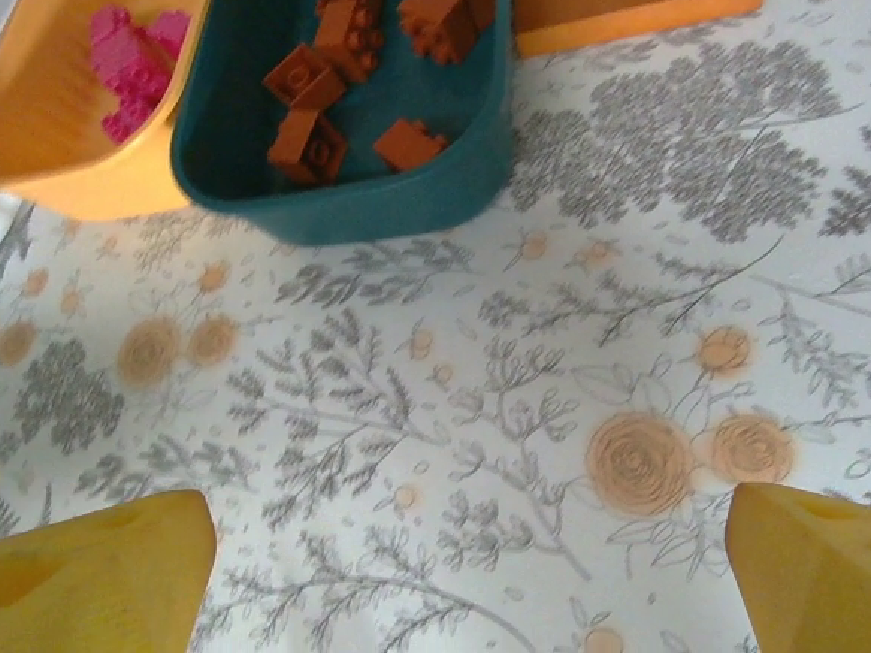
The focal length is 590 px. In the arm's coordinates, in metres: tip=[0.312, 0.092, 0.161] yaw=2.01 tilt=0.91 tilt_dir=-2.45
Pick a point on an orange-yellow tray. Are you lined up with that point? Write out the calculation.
Orange-yellow tray: at (48, 153)
Going straight down, the gripper lands at: (585, 542)
Gap right in the picture ≈ -0.315 m
Gap up in the picture ≈ 0.237 m
Picture right, in the arm's axes = (cos(yaw), sin(yaw)) = (cos(2.01), sin(2.01)) = (-0.425, 0.905)
Picture up, in the arm's axes = (-sin(yaw), cos(yaw)) = (-0.905, -0.425)
Move = gap right × picture right + gap up × picture up = -0.315 × (-0.425, 0.905) + 0.237 × (-0.905, -0.425) = (-0.081, -0.386) m
Goal = tip + move = (0.312, 0.092) + (-0.081, -0.386) = (0.231, -0.294) m
Distance to move = √((-0.081)² + (-0.386)²) = 0.394 m
Lined up (within 0.02 m)? 0.394 ≥ 0.02, so no
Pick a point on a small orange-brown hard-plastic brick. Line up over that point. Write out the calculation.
Small orange-brown hard-plastic brick: at (304, 81)
Going straight down, the gripper lands at: (585, 542)
Gap right in the picture ≈ -0.127 m
Gap up in the picture ≈ 0.240 m
Picture right, in the arm's axes = (cos(yaw), sin(yaw)) = (cos(2.01), sin(2.01)) = (-0.425, 0.905)
Picture up, in the arm's axes = (-sin(yaw), cos(yaw)) = (-0.905, -0.425)
Move = gap right × picture right + gap up × picture up = -0.127 × (-0.425, 0.905) + 0.240 × (-0.905, -0.425) = (-0.163, -0.217) m
Goal = tip + move = (0.312, 0.092) + (-0.163, -0.217) = (0.149, -0.125) m
Distance to move = √((-0.163)² + (-0.217)²) = 0.271 m
Lined up to begin with (within 0.02 m)? 0.271 ≥ 0.02, so no
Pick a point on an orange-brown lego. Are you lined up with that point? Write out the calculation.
Orange-brown lego: at (307, 151)
Going straight down, the gripper lands at: (585, 542)
Gap right in the picture ≈ -0.118 m
Gap up in the picture ≈ 0.186 m
Picture right, in the arm's axes = (cos(yaw), sin(yaw)) = (cos(2.01), sin(2.01)) = (-0.425, 0.905)
Picture up, in the arm's axes = (-sin(yaw), cos(yaw)) = (-0.905, -0.425)
Move = gap right × picture right + gap up × picture up = -0.118 × (-0.425, 0.905) + 0.186 × (-0.905, -0.425) = (-0.118, -0.186) m
Goal = tip + move = (0.312, 0.092) + (-0.118, -0.186) = (0.194, -0.094) m
Distance to move = √((-0.118)² + (-0.186)²) = 0.220 m
Lined up (within 0.02 m)? 0.220 ≥ 0.02, so no
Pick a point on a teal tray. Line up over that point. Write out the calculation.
Teal tray: at (260, 14)
Going straight down, the gripper lands at: (585, 542)
Gap right in the picture ≈ -0.153 m
Gap up in the picture ≈ 0.286 m
Picture right, in the arm's axes = (cos(yaw), sin(yaw)) = (cos(2.01), sin(2.01)) = (-0.425, 0.905)
Picture up, in the arm's axes = (-sin(yaw), cos(yaw)) = (-0.905, -0.425)
Move = gap right × picture right + gap up × picture up = -0.153 × (-0.425, 0.905) + 0.286 × (-0.905, -0.425) = (-0.194, -0.260) m
Goal = tip + move = (0.312, 0.092) + (-0.194, -0.260) = (0.118, -0.168) m
Distance to move = √((-0.194)² + (-0.260)²) = 0.324 m
Lined up to begin with (within 0.02 m)? 0.324 ≥ 0.02, so no
